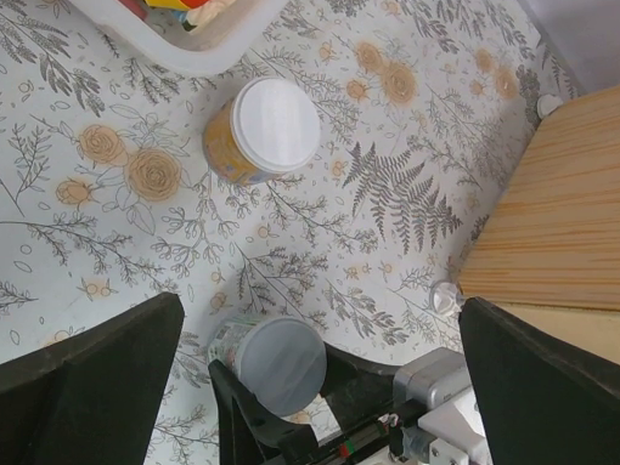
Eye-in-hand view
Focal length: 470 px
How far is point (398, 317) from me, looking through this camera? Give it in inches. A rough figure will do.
Somewhere near 18in.
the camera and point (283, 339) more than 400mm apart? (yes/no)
No
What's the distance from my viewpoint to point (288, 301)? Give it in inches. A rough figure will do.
The depth is 16in.
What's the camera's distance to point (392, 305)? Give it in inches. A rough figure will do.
It's roughly 18in from the lens.
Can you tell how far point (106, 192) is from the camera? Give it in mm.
337mm from the camera.
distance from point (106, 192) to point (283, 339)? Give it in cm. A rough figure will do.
They're about 16cm apart.
